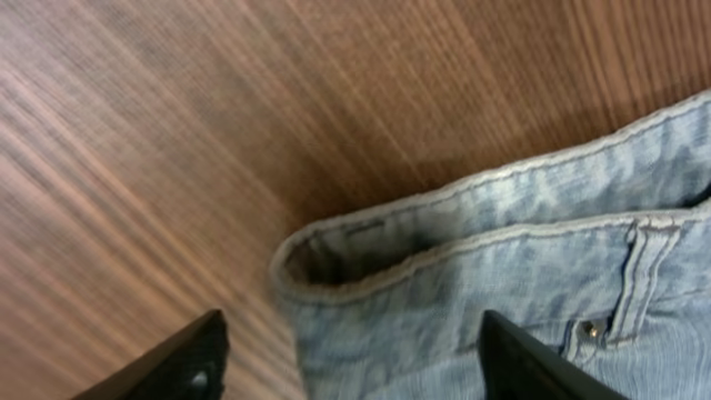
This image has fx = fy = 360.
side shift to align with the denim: 59 mm to the right.
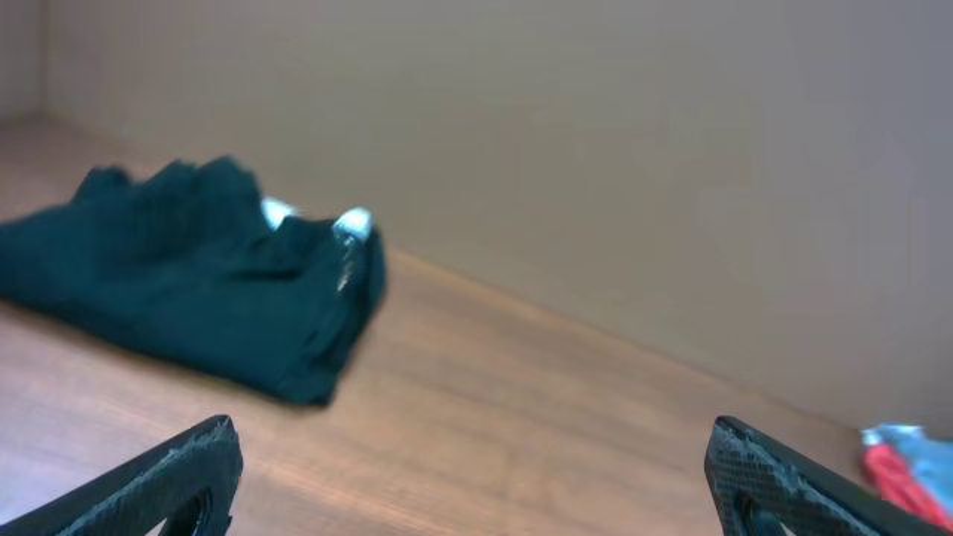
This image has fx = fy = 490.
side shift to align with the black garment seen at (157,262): 251 mm to the left.
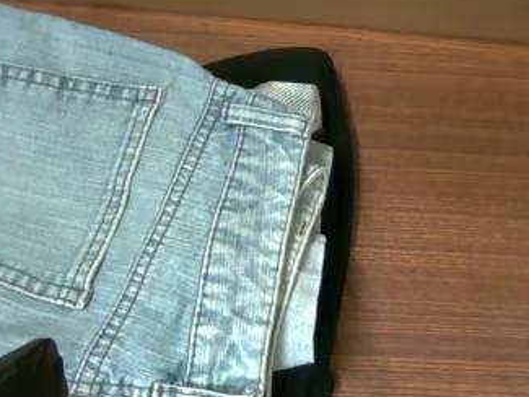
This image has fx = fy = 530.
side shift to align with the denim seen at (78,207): 129 mm to the left.
